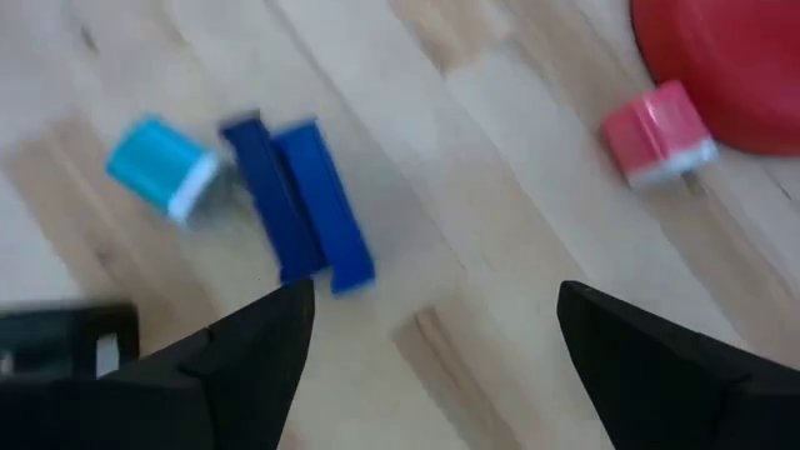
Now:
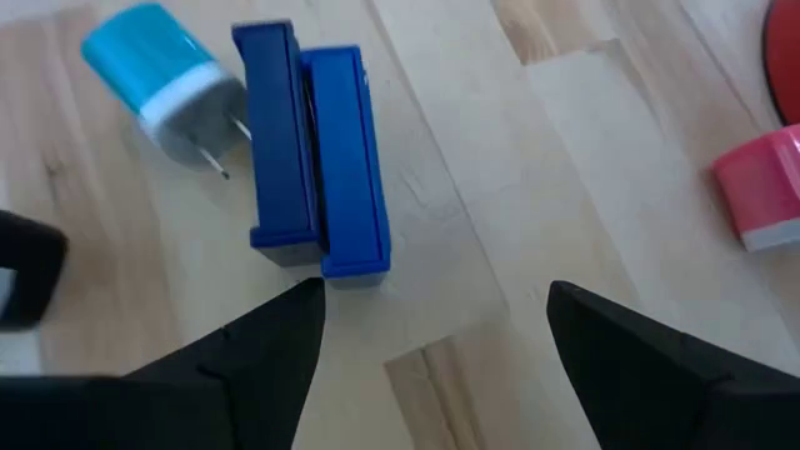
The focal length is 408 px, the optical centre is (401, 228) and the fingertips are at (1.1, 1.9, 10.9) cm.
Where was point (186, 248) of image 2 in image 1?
[224, 289]
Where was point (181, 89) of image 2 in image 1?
[194, 184]
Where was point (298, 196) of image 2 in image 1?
[302, 245]
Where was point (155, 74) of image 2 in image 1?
[170, 175]
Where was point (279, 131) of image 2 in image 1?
[277, 203]
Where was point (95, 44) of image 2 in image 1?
[118, 165]
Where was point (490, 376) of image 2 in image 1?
[463, 322]
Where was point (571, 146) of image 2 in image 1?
[492, 134]
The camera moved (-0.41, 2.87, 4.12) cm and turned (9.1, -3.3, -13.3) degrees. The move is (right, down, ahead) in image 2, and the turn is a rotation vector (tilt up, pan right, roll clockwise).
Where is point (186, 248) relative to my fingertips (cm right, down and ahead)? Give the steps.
Match in image 1: (224, 289)
Lens distortion: small
Without the rotation = (224, 289) rotated by (-9.1, 3.3, 13.3) degrees = (230, 314)
Shift in y = 314 - 248 = 66 px
Pixels from centre = 314 - 228 = 86 px
Depth = (focal length * move down - pixels from centre * move ahead) / shift = (408 * 2.87 - 86 * 4.12) / 66 = (1170.96 - 354.32) / 66 = 816.64 / 66 = 12.4 cm
Right of the camera = (x - centre x) * depth / focal length = (186 - 401) * 12.4 / 408 = -6.5 cm
Down from the camera = (y - centre y) * depth / focal length = (248 - 228) * 12.4 / 408 = 0.6 cm
From the fingertips = (right, down, depth) - fingertips = (-6.5, 0.6, 12.4) - (1.1, 1.9, 10.9) = (-7.6, -1.3, 1.5) cm
Between the fingers? no
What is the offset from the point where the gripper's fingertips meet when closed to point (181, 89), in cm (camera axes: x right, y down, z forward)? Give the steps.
Match in image 1: (194, 184)
Lens distortion: small
Without the rotation = (194, 184) rotated by (-9.1, 3.3, 13.3) degrees = (233, 207)
Shift in y = 207 - 89 = 118 px
Pixels from centre = 207 - 228 = -21 px
Depth = (focal length * move down - pixels from centre * move ahead) / shift = (408 * 2.87 - (-21) * 4.12) / 118 = (1170.96 - (-86.52)) / 118 = 1257.48 / 118 = 10.7 cm
Right of the camera = (x - centre x) * depth / focal length = (181 - 401) * 10.7 / 408 = -5.8 cm
Down from the camera = (y - centre y) * depth / focal length = (89 - 228) * 10.7 / 408 = -3.6 cm
From the fingertips = (right, down, depth) - fingertips = (-5.8, -3.6, 10.7) - (1.1, 1.9, 10.9) = (-6.9, -5.5, -0.2) cm
Between the fingers? no
